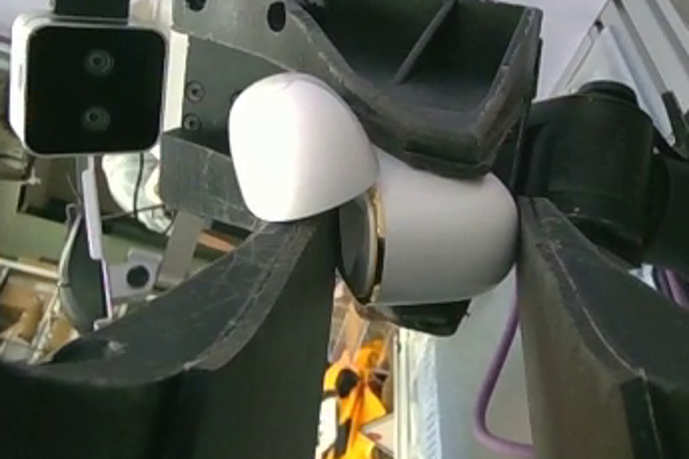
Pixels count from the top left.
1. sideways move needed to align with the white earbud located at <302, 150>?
Left: 19mm
